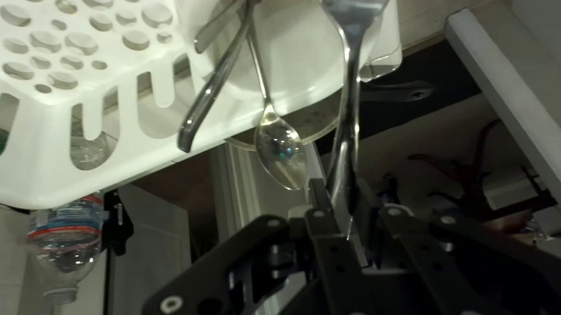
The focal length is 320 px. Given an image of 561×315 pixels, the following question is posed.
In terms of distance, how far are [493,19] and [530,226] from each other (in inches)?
71.75

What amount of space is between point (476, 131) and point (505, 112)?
1.13m

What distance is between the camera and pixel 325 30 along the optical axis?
0.22 meters

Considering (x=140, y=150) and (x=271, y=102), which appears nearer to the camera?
(x=271, y=102)

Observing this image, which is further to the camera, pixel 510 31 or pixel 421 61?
pixel 421 61

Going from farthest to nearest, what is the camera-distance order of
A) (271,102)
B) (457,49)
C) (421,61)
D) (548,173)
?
1. (421,61)
2. (457,49)
3. (548,173)
4. (271,102)

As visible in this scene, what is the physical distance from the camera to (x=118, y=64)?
293mm

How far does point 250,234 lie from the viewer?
112 mm

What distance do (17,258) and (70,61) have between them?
37.6 cm

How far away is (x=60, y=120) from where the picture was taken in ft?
0.97

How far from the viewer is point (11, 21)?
256mm

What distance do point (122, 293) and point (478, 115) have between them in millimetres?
2423

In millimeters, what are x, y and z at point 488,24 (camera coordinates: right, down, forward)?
(818, -541, 1282)

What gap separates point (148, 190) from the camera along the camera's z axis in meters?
2.34

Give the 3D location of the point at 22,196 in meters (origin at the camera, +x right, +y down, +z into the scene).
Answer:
(-0.222, 0.031, 0.274)

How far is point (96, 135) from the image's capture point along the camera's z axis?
26.3cm

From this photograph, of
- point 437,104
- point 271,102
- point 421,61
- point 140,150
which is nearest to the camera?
point 271,102

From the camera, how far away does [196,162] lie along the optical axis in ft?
7.09

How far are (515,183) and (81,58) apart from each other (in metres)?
3.31

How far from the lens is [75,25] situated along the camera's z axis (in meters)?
0.27

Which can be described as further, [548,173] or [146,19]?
[548,173]

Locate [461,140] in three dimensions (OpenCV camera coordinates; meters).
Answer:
(1.244, -0.137, 2.245)

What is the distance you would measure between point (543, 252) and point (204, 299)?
10.4 cm
